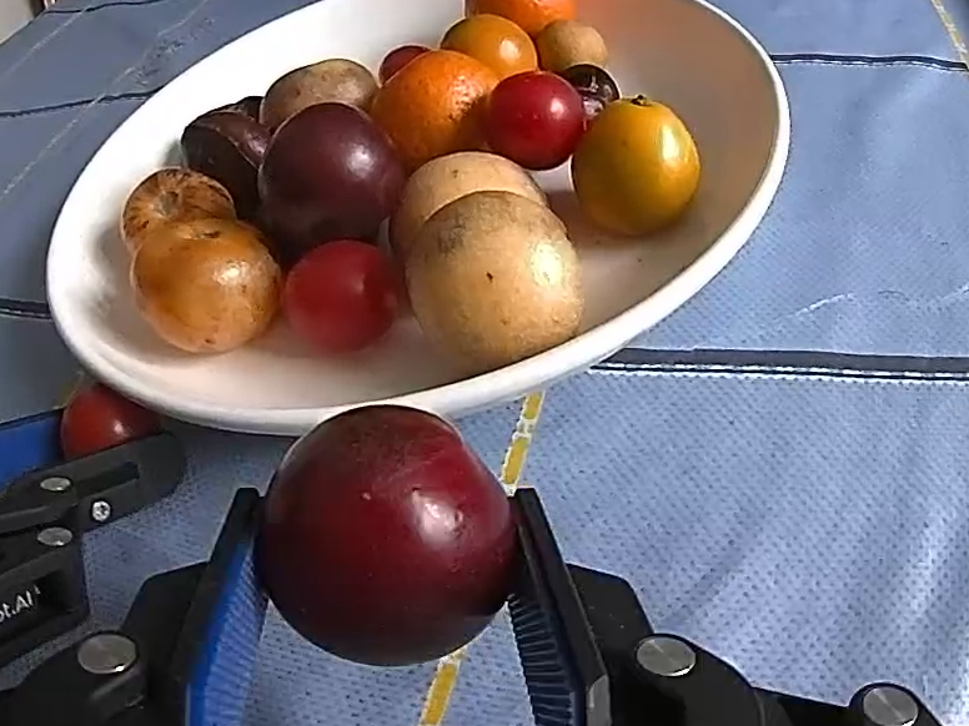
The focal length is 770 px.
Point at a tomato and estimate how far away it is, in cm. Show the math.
Position in the image: (339, 296)
Opposite edges: (340, 241), (340, 352)
Size in pixels = 352 - 241 = 111 px
Actual size ≈ 3.0 cm
Depth = focal length × actual size / size in pixels = 770 × 3.0 / 111 = 20.8 cm
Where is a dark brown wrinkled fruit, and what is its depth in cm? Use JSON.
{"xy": [221, 144], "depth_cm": 25.3}
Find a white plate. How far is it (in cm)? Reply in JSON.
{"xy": [679, 49], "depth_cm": 26.1}
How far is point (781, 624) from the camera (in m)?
0.140
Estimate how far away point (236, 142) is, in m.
0.251
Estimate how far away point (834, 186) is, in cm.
22.2
